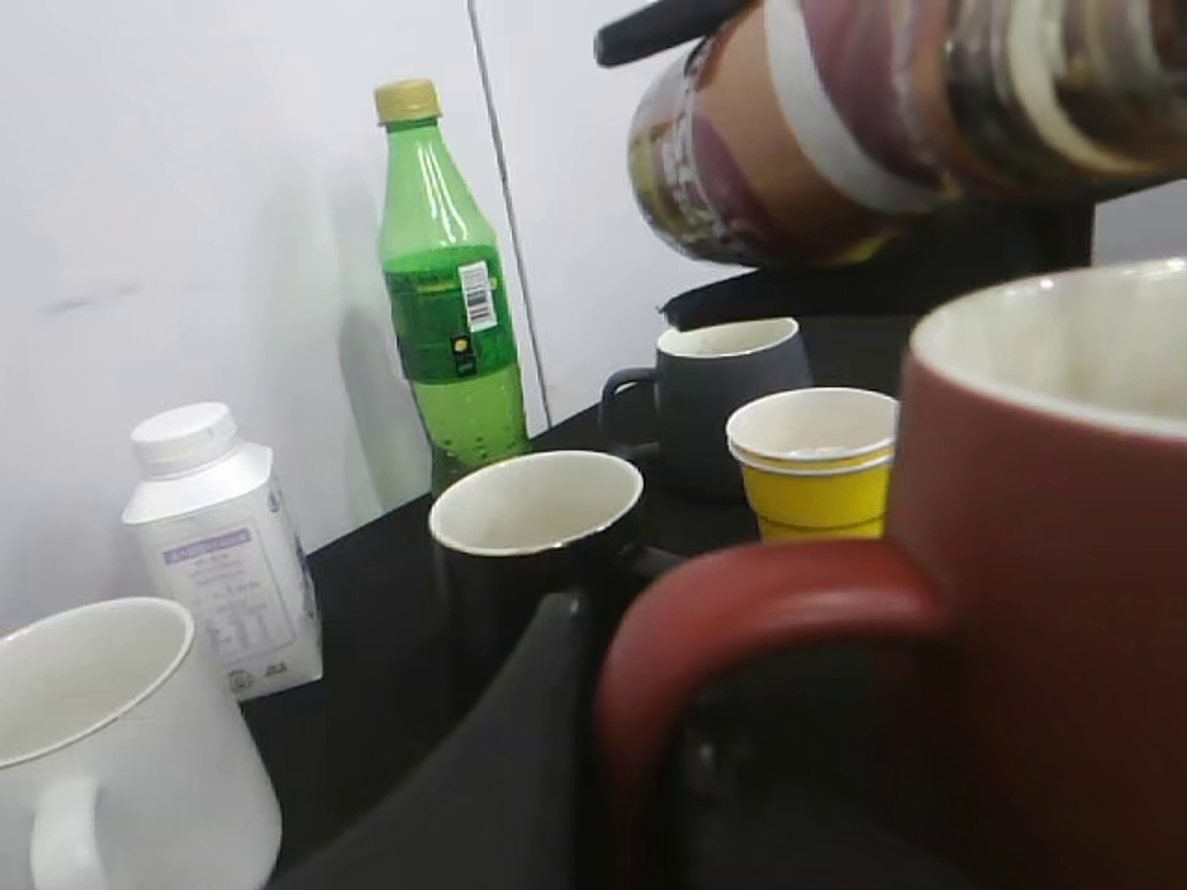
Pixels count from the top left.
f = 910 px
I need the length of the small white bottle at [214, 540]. 125 millimeters.
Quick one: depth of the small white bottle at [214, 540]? Depth: 363 millimeters.
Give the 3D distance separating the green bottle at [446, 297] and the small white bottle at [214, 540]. roughly 157 millimeters
